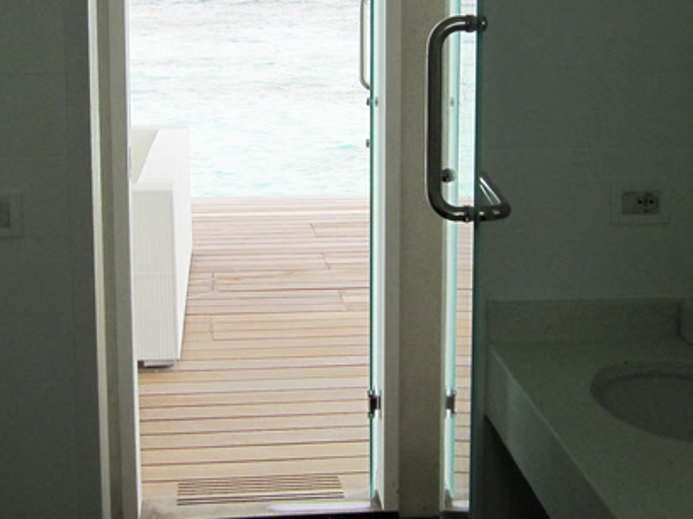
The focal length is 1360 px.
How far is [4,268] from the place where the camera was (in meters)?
2.55

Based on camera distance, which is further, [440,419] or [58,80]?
[440,419]

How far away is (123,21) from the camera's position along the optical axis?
326 cm

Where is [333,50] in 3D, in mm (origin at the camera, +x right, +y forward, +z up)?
(-162, 17267, 2678)

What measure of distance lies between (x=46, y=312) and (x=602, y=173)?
1063 mm

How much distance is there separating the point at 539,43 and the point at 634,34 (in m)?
0.17

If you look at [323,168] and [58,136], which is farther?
[323,168]

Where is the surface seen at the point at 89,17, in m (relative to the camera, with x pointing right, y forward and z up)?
(-0.46, 2.45, 0.44)

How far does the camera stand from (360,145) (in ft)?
45.4

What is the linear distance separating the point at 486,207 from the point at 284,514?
186 cm

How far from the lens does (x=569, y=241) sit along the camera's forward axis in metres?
2.47

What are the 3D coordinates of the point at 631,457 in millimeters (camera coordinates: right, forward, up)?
(398, 1910, -276)

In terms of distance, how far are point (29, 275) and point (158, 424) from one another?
1875mm

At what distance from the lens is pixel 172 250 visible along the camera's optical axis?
15.6 ft

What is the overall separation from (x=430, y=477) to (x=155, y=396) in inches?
52.8

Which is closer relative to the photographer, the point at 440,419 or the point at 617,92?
the point at 617,92

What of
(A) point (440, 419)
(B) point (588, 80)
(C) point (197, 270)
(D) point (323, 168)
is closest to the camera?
(B) point (588, 80)

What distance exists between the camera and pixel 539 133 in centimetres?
242

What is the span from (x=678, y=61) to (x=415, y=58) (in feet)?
3.39

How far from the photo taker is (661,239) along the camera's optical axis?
2.48 metres

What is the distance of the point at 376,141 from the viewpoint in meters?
3.50

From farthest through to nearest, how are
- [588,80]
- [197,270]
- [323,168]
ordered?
[323,168] → [197,270] → [588,80]

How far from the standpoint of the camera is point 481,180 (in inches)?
81.2
